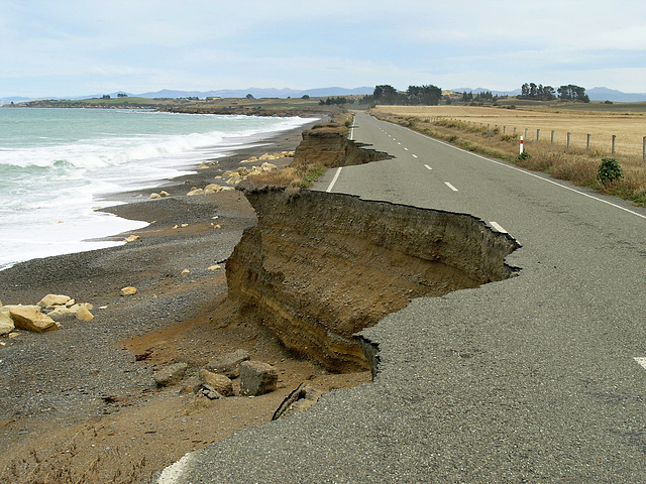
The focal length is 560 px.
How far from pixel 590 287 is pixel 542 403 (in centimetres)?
299

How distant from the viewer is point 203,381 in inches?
314

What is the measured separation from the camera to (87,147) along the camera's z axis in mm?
57344

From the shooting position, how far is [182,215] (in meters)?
24.7

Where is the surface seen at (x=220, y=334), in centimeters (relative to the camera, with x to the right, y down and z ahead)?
(-217, 196, 1188)

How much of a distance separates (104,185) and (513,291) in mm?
32909

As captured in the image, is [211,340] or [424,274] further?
[211,340]

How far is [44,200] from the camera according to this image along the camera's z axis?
29.7 metres

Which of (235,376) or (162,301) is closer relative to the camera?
(235,376)

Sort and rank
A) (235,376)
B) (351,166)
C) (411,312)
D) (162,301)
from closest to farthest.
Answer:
(411,312) < (235,376) < (162,301) < (351,166)

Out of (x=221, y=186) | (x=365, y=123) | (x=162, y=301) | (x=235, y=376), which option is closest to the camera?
(x=235, y=376)

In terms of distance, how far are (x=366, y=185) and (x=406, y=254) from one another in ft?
14.4

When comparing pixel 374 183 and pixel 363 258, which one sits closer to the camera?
pixel 363 258

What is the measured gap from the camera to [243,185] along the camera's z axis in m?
13.5

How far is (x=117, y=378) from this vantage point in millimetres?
9891

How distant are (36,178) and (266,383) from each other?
1409 inches

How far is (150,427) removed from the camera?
6.66 meters

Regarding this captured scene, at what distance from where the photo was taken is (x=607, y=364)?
452 cm

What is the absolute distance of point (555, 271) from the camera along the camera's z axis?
7008 millimetres

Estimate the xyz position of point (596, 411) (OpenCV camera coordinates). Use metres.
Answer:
(1.86, 1.16, 3.82)

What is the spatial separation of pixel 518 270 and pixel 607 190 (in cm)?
881

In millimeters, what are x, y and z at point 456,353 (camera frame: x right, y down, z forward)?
(1139, 950, 4770)

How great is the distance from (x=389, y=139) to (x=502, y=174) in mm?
15852
